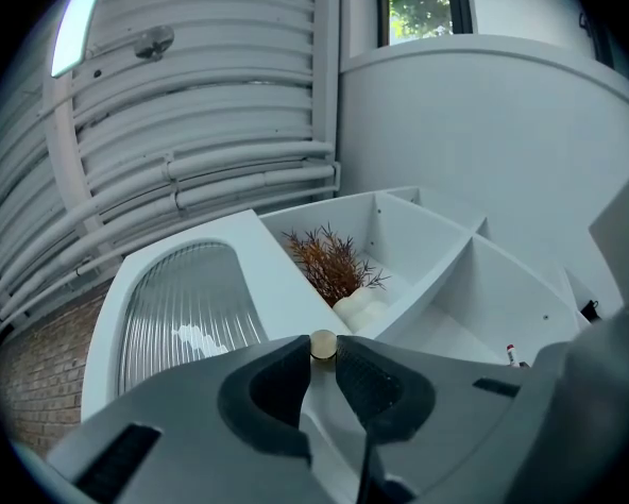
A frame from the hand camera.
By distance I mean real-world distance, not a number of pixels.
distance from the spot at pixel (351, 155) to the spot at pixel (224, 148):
924 mm
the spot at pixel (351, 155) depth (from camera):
1104 mm
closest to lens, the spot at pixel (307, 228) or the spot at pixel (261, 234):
the spot at pixel (261, 234)
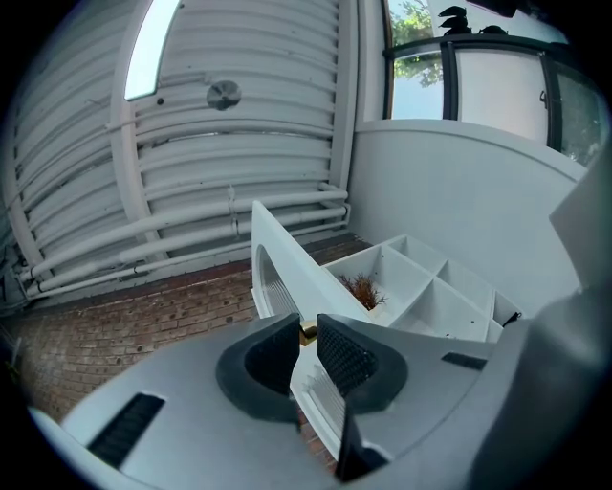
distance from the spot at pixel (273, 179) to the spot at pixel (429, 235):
1370 mm
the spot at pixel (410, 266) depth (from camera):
619 mm
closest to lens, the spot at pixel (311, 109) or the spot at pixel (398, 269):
the spot at pixel (398, 269)
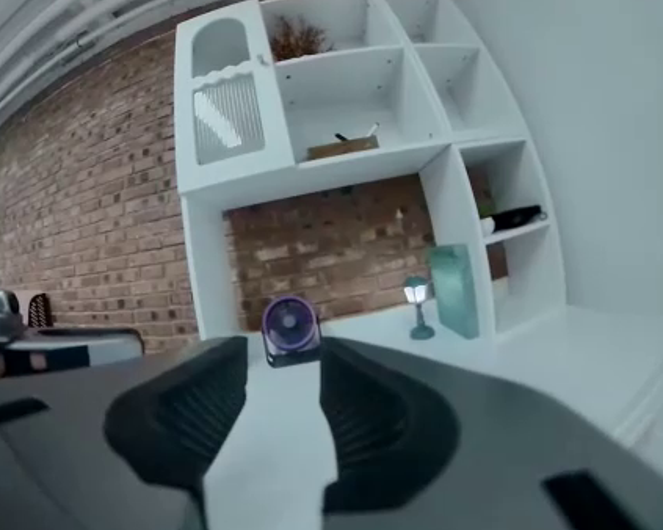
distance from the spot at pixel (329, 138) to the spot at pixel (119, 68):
1283 mm
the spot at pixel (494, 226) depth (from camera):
610 mm
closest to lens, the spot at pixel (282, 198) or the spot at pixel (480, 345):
the spot at pixel (480, 345)
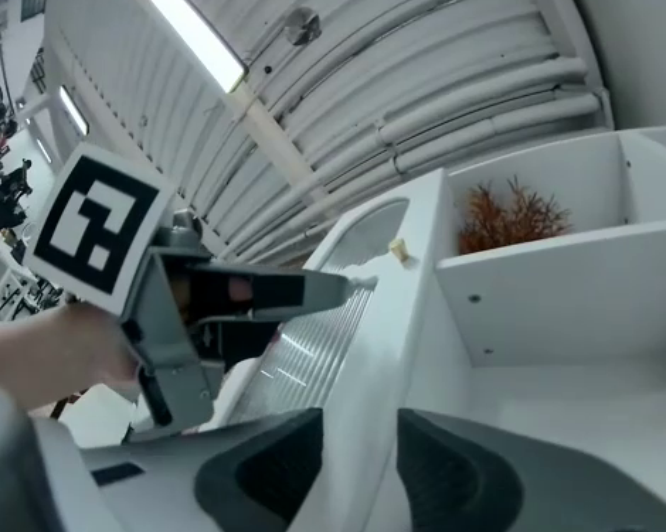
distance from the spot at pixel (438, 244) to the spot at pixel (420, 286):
90 mm
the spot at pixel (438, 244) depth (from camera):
254 mm
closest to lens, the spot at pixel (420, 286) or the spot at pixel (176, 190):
the spot at pixel (420, 286)
